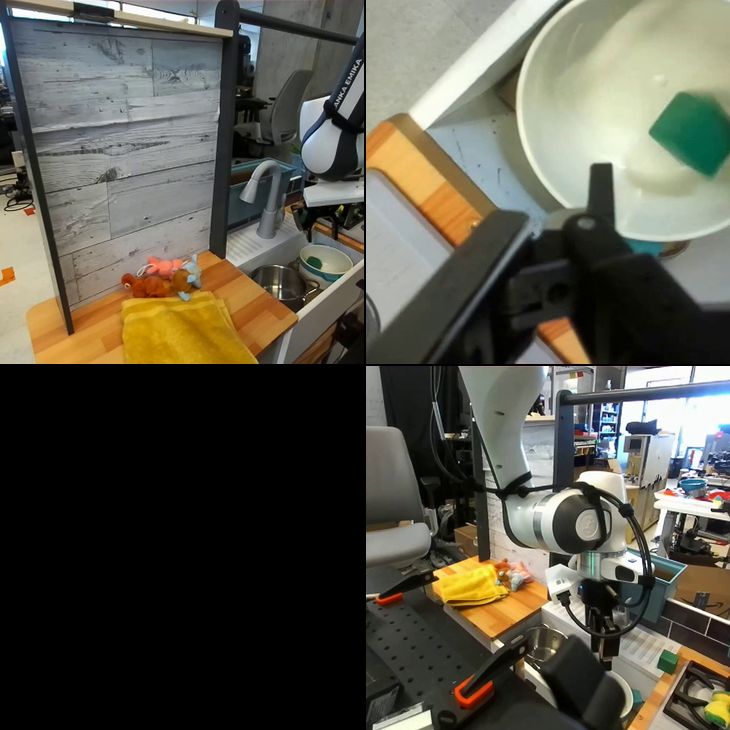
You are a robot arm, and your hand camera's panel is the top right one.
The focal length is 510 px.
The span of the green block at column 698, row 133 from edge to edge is four centimetres.
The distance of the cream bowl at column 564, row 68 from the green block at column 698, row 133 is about eight centimetres.
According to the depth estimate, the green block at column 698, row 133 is twenty-six centimetres from the camera.
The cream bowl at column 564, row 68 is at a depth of twenty-six centimetres.
